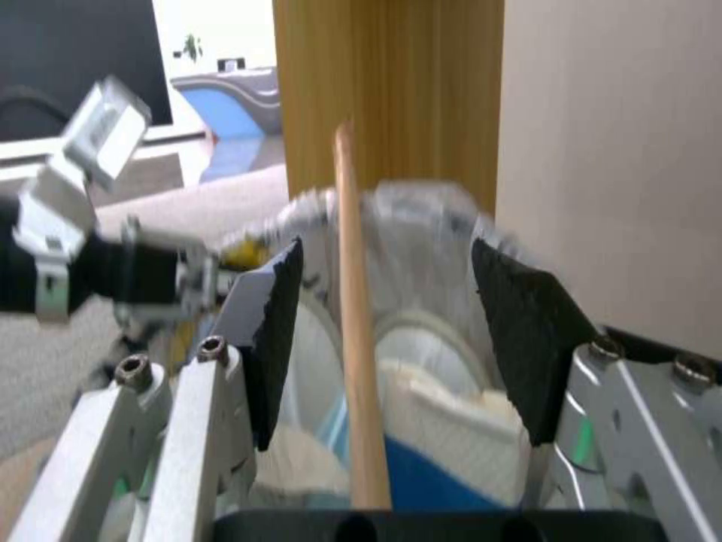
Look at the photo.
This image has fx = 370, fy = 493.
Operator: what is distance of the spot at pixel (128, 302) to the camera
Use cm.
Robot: about 18.6 centimeters
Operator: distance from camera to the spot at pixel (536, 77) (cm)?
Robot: about 74.5 centimeters
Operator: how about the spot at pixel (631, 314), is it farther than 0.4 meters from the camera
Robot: yes
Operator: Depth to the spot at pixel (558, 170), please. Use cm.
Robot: about 75.5 centimeters
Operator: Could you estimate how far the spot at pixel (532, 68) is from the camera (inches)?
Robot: about 29.4 inches
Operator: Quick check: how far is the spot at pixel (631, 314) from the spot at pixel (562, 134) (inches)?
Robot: about 11.9 inches
